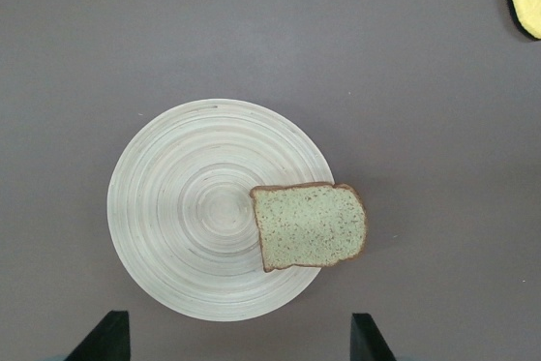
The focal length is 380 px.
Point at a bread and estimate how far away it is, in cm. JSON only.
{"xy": [313, 225], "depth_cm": 47.8}
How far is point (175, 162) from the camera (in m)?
0.496
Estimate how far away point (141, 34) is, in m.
0.481
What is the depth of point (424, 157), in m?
0.513
